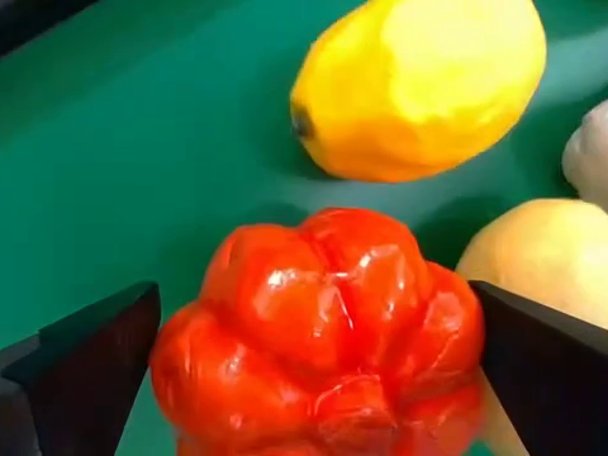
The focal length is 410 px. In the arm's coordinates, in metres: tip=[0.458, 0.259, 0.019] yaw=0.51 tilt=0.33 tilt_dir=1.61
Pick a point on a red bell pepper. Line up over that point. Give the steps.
Red bell pepper: at (316, 323)
Spot straight below the gripper: (316, 303)
Gap right in the picture ~ -0.010 m
Gap up in the picture ~ 0.007 m (as if seen from straight overhead; perspective puts the point's pixel below the landing spot)
Picture right, in the arm's axes = (cos(yaw), sin(yaw)) = (cos(0.51), sin(0.51)) = (0.873, 0.488)
Picture up, in the arm's axes = (-sin(yaw), cos(yaw)) = (-0.488, 0.873)
Move = gap right * picture right + gap up * picture up = -0.010 * (0.873, 0.488) + 0.007 * (-0.488, 0.873) = (-0.012, 0.001) m
New position = tip + move = (0.458, 0.259) + (-0.012, 0.001) = (0.446, 0.260) m
Length of the move = sqrt((-0.012)**2 + 0.001**2) = 0.012 m
Lined up before the move (within 0.02 m)? 0.012 < 0.02, so yes
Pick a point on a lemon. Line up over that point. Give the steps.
Lemon: at (422, 81)
Spot straight below the gripper: (316, 303)
Gap right in the picture ~ 0.013 m
Gap up in the picture ~ 0.050 m
Picture right, in the arm's axes = (cos(yaw), sin(yaw)) = (cos(0.51), sin(0.51)) = (0.873, 0.488)
Picture up, in the arm's axes = (-sin(yaw), cos(yaw)) = (-0.488, 0.873)
Move = gap right * picture right + gap up * picture up = 0.013 * (0.873, 0.488) + 0.050 * (-0.488, 0.873) = (-0.013, 0.050) m
New position = tip + move = (0.458, 0.259) + (-0.013, 0.050) = (0.445, 0.309) m
Length of the move = sqrt((-0.013)**2 + 0.050**2) = 0.052 m
Lined up before the move (within 0.02 m)? 0.052 >= 0.02, so no
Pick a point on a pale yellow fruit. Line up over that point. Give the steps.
Pale yellow fruit: at (561, 272)
Spot straight below the gripper: (316, 303)
Gap right in the picture ~ 0.052 m
Gap up in the picture ~ 0.011 m
Picture right, in the arm's axes = (cos(yaw), sin(yaw)) = (cos(0.51), sin(0.51)) = (0.873, 0.488)
Picture up, in the arm's axes = (-sin(yaw), cos(yaw)) = (-0.488, 0.873)
Move = gap right * picture right + gap up * picture up = 0.052 * (0.873, 0.488) + 0.011 * (-0.488, 0.873) = (0.040, 0.035) m
New position = tip + move = (0.458, 0.259) + (0.040, 0.035) = (0.498, 0.294) m
Length of the move = sqrt(0.040**2 + 0.035**2) = 0.053 m
Lined up before the move (within 0.02 m)? 0.053 >= 0.02, so no
